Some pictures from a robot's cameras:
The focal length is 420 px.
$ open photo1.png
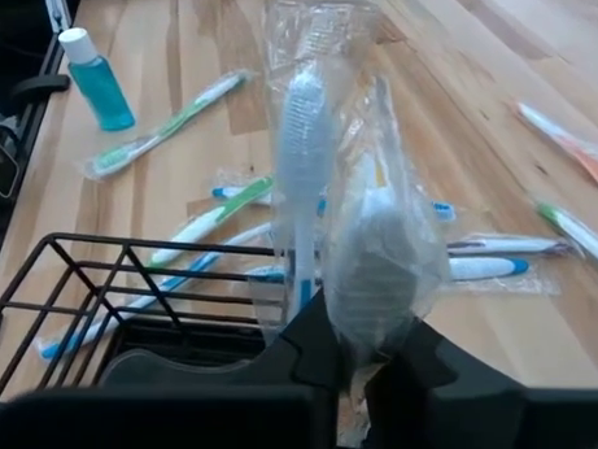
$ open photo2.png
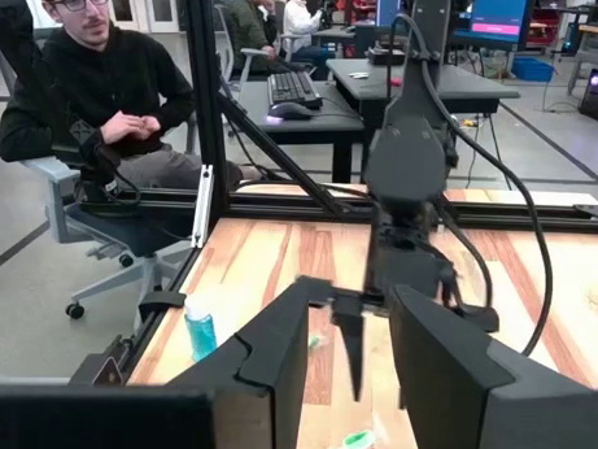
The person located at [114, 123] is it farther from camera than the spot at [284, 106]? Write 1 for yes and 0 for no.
1

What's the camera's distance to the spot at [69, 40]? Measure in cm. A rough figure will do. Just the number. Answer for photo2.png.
135

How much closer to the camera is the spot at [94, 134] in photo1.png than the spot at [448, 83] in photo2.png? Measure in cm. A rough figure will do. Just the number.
84

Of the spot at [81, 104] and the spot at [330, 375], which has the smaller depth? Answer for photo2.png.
spot at [330, 375]

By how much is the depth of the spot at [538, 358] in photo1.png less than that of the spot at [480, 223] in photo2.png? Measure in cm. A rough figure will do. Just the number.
55

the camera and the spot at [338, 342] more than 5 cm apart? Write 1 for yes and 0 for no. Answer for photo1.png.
1

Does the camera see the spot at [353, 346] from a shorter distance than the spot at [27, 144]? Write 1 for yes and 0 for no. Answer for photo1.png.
1

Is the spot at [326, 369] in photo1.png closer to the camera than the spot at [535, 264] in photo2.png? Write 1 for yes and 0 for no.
1

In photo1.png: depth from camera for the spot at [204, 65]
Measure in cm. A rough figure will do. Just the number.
48

